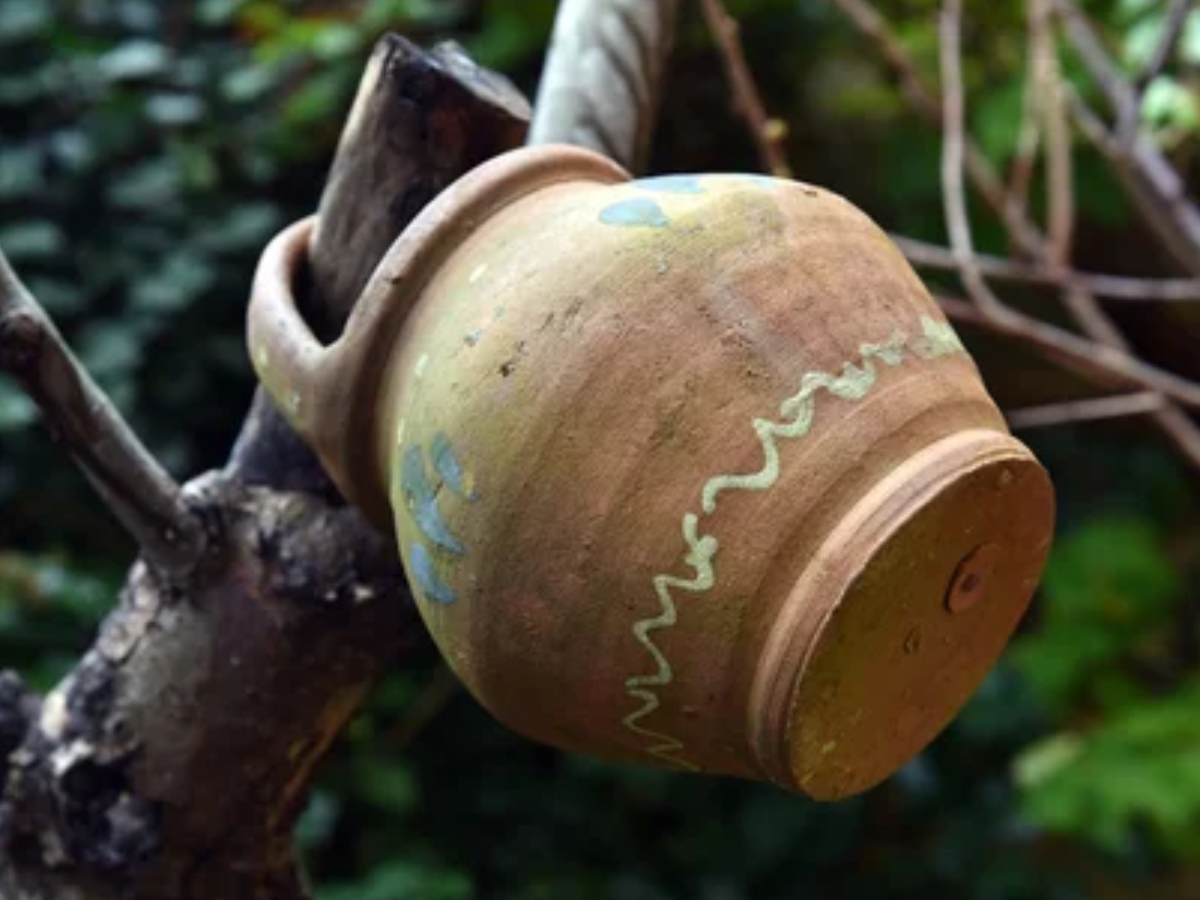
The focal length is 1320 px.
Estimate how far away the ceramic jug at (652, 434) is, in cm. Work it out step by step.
Endpoints: (322, 469), (1047, 469)
Physical size ≈ 24.4 cm
Apparent size = 1047 - 322 = 725 px
Depth = focal length * physical size / apparent size = 1320 * 24.4 / 725 = 44.4 cm
